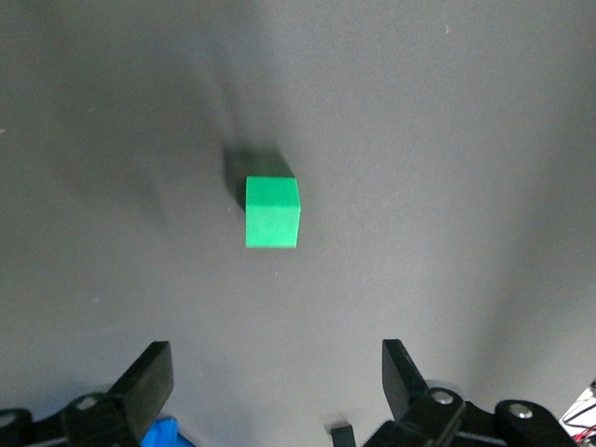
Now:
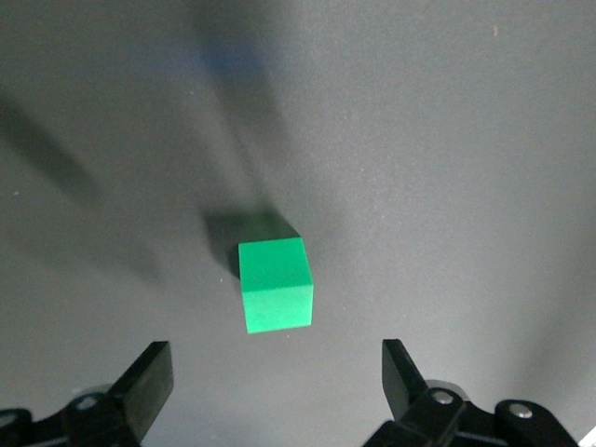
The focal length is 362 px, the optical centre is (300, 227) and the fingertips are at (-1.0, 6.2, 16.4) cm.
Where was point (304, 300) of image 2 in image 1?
[292, 222]
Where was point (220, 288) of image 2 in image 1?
[227, 215]
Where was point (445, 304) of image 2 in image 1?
[410, 262]
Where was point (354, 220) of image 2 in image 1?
[338, 169]
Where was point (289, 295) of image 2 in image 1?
[281, 215]
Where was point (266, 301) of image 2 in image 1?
[263, 217]
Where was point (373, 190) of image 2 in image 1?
[354, 145]
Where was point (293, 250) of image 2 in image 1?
[288, 185]
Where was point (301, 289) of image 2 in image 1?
[291, 210]
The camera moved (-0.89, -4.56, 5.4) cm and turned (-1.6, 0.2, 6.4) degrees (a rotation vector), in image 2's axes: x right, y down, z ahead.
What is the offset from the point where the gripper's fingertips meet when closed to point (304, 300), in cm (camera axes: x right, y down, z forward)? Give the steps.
In image 1: (292, 222)
Lens distortion: small
Without the rotation = (292, 222) rotated by (1.6, -0.2, -6.4) degrees = (290, 213)
Parallax in y = 213 - 300 = -87 px
Pixels from centre = 213 - 227 = -14 px
Depth = (focal length × move down - pixels from centre × move ahead) / parallax = (362 × (-4.56) - (-14) × 5.4) / (-87) = (-1650.72 - (-75.6)) / (-87) = -1575.12 / (-87) = 18.1 cm
Right of the camera = (x - centre x) × depth / focal length = (304 - 300) × 18.1 / 362 = 0.2 cm
Down from the camera = (y - centre y) × depth / focal length = (300 - 227) × 18.1 / 362 = 3.7 cm
Offset = (right, down, depth) - fingertips = (0.2, 3.7, 18.1) - (-1.0, 6.2, 16.4) = (1.2, -2.5, 1.7) cm
Between the fingers? no
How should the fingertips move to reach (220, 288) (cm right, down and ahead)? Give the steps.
In image 1: (227, 215)
Lens distortion: small
Without the rotation = (227, 215) rotated by (1.6, -0.2, -6.4) degrees = (224, 213)
Parallax in y = 213 - 288 = -75 px
Pixels from centre = 213 - 227 = -14 px
Depth = (focal length × move down - pixels from centre × move ahead) / parallax = (362 × (-4.56) - (-14) × 5.4) / (-75) = (-1650.72 - (-75.6)) / (-75) = -1575.12 / (-75) = 21.0 cm
Right of the camera = (x - centre x) × depth / focal length = (220 - 300) × 21.0 / 362 = -4.6 cm
Down from the camera = (y - centre y) × depth / focal length = (288 - 227) × 21.0 / 362 = 3.5 cm
Offset = (right, down, depth) - fingertips = (-4.6, 3.5, 21.0) - (-1.0, 6.2, 16.4) = (-3.6, -2.7, 4.6) cm
Between the fingers? no
